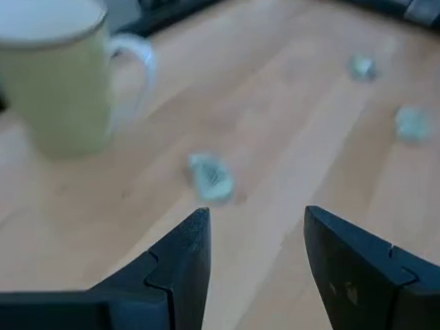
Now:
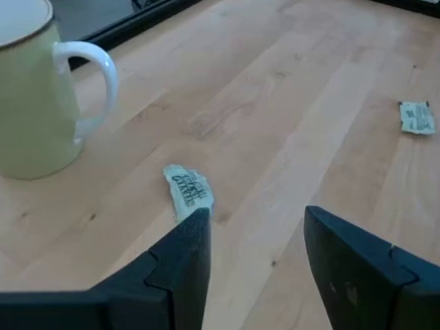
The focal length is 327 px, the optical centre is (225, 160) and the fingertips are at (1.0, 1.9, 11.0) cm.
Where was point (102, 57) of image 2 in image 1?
[144, 55]
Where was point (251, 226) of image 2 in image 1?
[263, 209]
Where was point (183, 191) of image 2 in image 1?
[206, 175]
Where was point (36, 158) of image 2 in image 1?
[76, 139]
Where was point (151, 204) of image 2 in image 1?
[175, 187]
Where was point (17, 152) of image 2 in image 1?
[61, 132]
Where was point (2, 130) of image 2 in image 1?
[52, 112]
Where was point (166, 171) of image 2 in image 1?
[190, 157]
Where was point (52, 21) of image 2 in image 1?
[104, 20]
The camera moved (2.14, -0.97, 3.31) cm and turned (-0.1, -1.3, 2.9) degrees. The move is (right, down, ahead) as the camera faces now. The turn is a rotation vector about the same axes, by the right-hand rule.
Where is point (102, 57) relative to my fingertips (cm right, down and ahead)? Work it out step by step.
Same point in image 1: (144, 55)
Lens distortion: small
Corrected for the turn = (144, 55) rotated by (0.1, 1.3, -2.9) degrees = (147, 59)
Parallax in x = 147 - 102 = 45 px
Pixels from centre = 147 - 225 = -78 px
Depth = (focal length × move right - pixels from centre × move ahead) / parallax = (327 × 2.14 - (-78) × 3.31) / 45 = (699.78 - (-258.18)) / 45 = 957.96 / 45 = 21.3 cm
Right of the camera = (x - centre x) × depth / focal length = (102 - 225) × 21.3 / 327 = -8.0 cm
Down from the camera = (y - centre y) × depth / focal length = (57 - 160) × 21.3 / 327 = -6.7 cm
Offset = (right, down, depth) - fingertips = (-8.0, -6.7, 21.3) - (1.0, 1.9, 11.0) = (-9.0, -8.6, 10.3) cm
Between the fingers? no
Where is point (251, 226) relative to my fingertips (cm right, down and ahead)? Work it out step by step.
Same point in image 1: (263, 209)
Lens distortion: small
Corrected for the turn = (263, 209) rotated by (0.1, 1.3, -2.9) degrees = (273, 206)
Parallax in x = 273 - 251 = 22 px
Pixels from centre = 273 - 225 = 48 px
Depth = (focal length × move right - pixels from centre × move ahead) / parallax = (327 × 2.14 - 48 × 3.31) / 22 = (699.78 - 158.88) / 22 = 540.9 / 22 = 24.6 cm
Right of the camera = (x - centre x) × depth / focal length = (251 - 225) × 24.6 / 327 = 2.0 cm
Down from the camera = (y - centre y) × depth / focal length = (226 - 160) × 24.6 / 327 = 5.0 cm
Offset = (right, down, depth) - fingertips = (2.0, 5.0, 24.6) - (1.0, 1.9, 11.0) = (1.0, 3.1, 13.6) cm
Between the fingers? no
